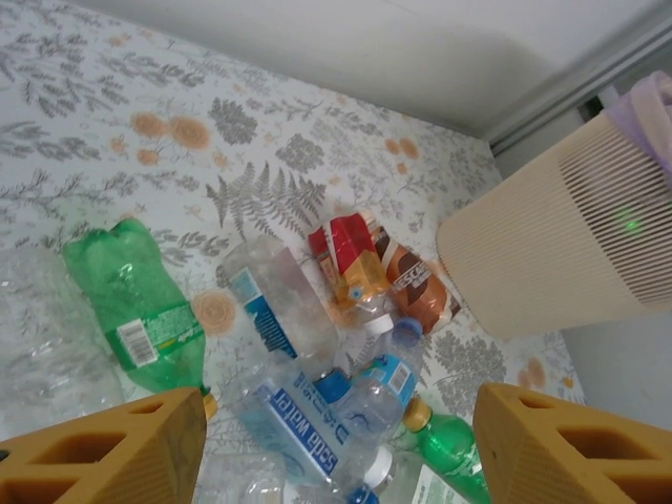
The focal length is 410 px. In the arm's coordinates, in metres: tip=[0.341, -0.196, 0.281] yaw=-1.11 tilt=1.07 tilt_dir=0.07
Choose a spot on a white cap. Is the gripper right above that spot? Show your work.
White cap: pixel (379, 326)
Spot straight below the gripper: (123, 455)
Error right in the picture ~ 0.214 m
Error up in the picture ~ 0.125 m
Picture right, in the arm's axes = (cos(yaw), sin(yaw)) = (cos(-1.11), sin(-1.11)) = (0.445, -0.896)
Picture up, in the arm's axes = (-sin(yaw), cos(yaw)) = (0.896, 0.445)
Move = error right * picture right + error up * picture up = 0.214 * (0.445, -0.896) + 0.125 * (0.896, 0.445) = (0.207, -0.136) m
Goal = tip + move = (0.341, -0.196) + (0.207, -0.136) = (0.548, -0.332) m
Length of the move = sqrt(0.207**2 + (-0.136)**2) = 0.248 m
Lined up (within 0.02 m)? 0.248 >= 0.02, so no
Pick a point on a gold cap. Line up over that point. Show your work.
Gold cap: pixel (418, 414)
Spot straight below the gripper: (123, 455)
Error right in the picture ~ 0.256 m
Error up in the picture ~ 0.041 m
Picture right, in the arm's axes = (cos(yaw), sin(yaw)) = (cos(-1.11), sin(-1.11)) = (0.445, -0.896)
Picture up, in the arm's axes = (-sin(yaw), cos(yaw)) = (0.896, 0.445)
Move = error right * picture right + error up * picture up = 0.256 * (0.445, -0.896) + 0.041 * (0.896, 0.445) = (0.151, -0.211) m
Goal = tip + move = (0.341, -0.196) + (0.151, -0.211) = (0.492, -0.407) m
Length of the move = sqrt(0.151**2 + (-0.211)**2) = 0.259 m
Lined up to begin with (within 0.02 m)? 0.259 >= 0.02, so no
